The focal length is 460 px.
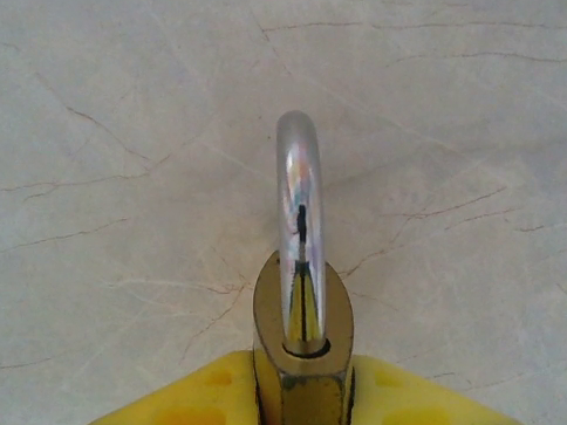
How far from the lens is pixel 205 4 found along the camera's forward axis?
0.294 ft

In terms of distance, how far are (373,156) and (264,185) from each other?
0.080 feet

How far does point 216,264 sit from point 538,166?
75 millimetres

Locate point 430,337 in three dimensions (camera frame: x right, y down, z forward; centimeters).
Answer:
(3.6, 3.1, 11.2)

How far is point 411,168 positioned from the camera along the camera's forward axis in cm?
9.9

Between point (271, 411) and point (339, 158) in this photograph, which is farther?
point (339, 158)

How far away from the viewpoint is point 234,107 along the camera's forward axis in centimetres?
9.6

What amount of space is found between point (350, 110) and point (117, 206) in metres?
0.055

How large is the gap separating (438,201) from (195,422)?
0.218ft

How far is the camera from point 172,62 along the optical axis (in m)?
0.093

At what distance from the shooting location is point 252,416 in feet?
0.224

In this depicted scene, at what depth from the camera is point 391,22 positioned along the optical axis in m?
0.091

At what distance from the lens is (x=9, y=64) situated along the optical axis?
0.305ft

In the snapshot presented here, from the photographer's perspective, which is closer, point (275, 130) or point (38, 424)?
point (275, 130)

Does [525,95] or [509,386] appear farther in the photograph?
[509,386]

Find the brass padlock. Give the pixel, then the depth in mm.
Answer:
(302, 326), 72 mm

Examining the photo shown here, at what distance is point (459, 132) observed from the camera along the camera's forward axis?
9.7 centimetres

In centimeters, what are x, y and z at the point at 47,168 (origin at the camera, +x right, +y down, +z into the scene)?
(-5.0, -1.0, 9.9)
